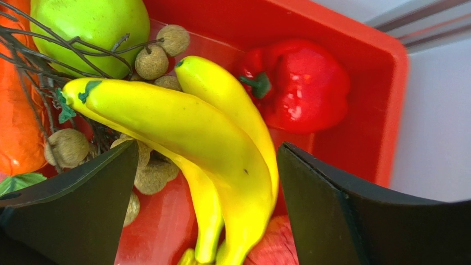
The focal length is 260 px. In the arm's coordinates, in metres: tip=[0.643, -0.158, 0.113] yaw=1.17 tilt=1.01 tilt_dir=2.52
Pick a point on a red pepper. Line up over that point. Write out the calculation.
Red pepper: at (301, 87)
Where the gripper would land: (205, 147)
Error right in the image: about 0.073 m
Error up in the image: about 0.041 m
Image right, in the arm's axes = (cos(yaw), sin(yaw)) = (cos(1.17), sin(1.17)) = (0.390, 0.921)
Image up, in the arm's axes = (-sin(yaw), cos(yaw)) = (-0.921, 0.390)
Move = error right * image right + error up * image up = 0.073 * (0.390, 0.921) + 0.041 * (-0.921, 0.390) = (-0.009, 0.083) m
Target = tip + move = (0.643, -0.158) + (-0.009, 0.083) = (0.634, -0.075) m
Length of the move = sqrt((-0.009)^2 + 0.083^2) = 0.083 m
Lined up before the move (within 0.02 m)? 0.083 >= 0.02, so no
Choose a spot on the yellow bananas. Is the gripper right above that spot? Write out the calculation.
Yellow bananas: at (194, 124)
Where the gripper would land: (205, 147)
Error right in the image: about -0.013 m
Error up in the image: about 0.012 m
Image right, in the arm's axes = (cos(yaw), sin(yaw)) = (cos(1.17), sin(1.17)) = (0.390, 0.921)
Image up, in the arm's axes = (-sin(yaw), cos(yaw)) = (-0.921, 0.390)
Move = error right * image right + error up * image up = -0.013 * (0.390, 0.921) + 0.012 * (-0.921, 0.390) = (-0.016, -0.007) m
Target = tip + move = (0.643, -0.158) + (-0.016, -0.007) = (0.627, -0.165) m
Length of the move = sqrt((-0.016)^2 + (-0.007)^2) = 0.017 m
Lined up (within 0.02 m)? 0.017 < 0.02, so yes
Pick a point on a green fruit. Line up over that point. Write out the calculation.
Green fruit: at (90, 14)
Where the gripper would land: (205, 147)
Error right in the image: about -0.064 m
Error up in the image: about 0.075 m
Image right, in the arm's axes = (cos(yaw), sin(yaw)) = (cos(1.17), sin(1.17)) = (0.390, 0.921)
Image up, in the arm's axes = (-sin(yaw), cos(yaw)) = (-0.921, 0.390)
Move = error right * image right + error up * image up = -0.064 * (0.390, 0.921) + 0.075 * (-0.921, 0.390) = (-0.094, -0.030) m
Target = tip + move = (0.643, -0.158) + (-0.094, -0.030) = (0.549, -0.188) m
Length of the move = sqrt((-0.094)^2 + (-0.030)^2) = 0.099 m
Lined up before the move (within 0.02 m)? 0.099 >= 0.02, so no
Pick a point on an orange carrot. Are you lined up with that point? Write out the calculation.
Orange carrot: at (7, 112)
Where the gripper would land: (205, 147)
Error right in the image: about -0.114 m
Error up in the image: about 0.022 m
Image right, in the arm's axes = (cos(yaw), sin(yaw)) = (cos(1.17), sin(1.17)) = (0.390, 0.921)
Image up, in the arm's axes = (-sin(yaw), cos(yaw)) = (-0.921, 0.390)
Move = error right * image right + error up * image up = -0.114 * (0.390, 0.921) + 0.022 * (-0.921, 0.390) = (-0.065, -0.096) m
Target = tip + move = (0.643, -0.158) + (-0.065, -0.096) = (0.578, -0.254) m
Length of the move = sqrt((-0.065)^2 + (-0.096)^2) = 0.116 m
Lined up (within 0.02 m)? 0.116 >= 0.02, so no
